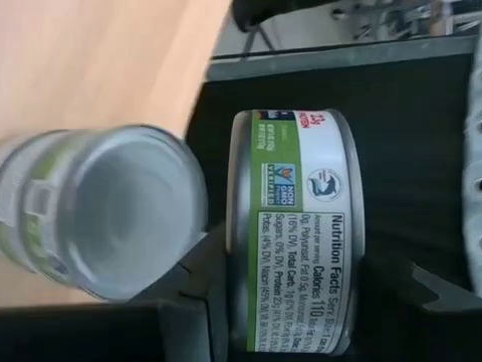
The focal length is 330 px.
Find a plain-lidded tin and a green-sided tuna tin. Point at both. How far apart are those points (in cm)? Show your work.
Plain-lidded tin: pixel (294, 194), depth ≈ 8.4 cm
Green-sided tuna tin: pixel (102, 187), depth ≈ 13.5 cm
Offset across the image ≈ 7.4 cm
Depth offset = 13.5 − 8.4 = 5.1 cm
Total distance = √(offset across the image² + depth offset²) = √(7.4² + 5.1²) = 9.0 cm
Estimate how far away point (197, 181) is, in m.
0.184
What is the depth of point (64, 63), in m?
0.210
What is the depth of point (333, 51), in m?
1.231
